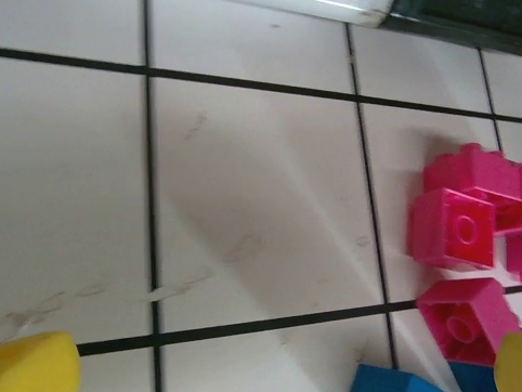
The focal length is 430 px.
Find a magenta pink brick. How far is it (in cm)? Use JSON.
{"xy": [451, 222], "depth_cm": 19.1}
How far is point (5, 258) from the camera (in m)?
0.132
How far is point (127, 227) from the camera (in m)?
0.150
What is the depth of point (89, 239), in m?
0.144
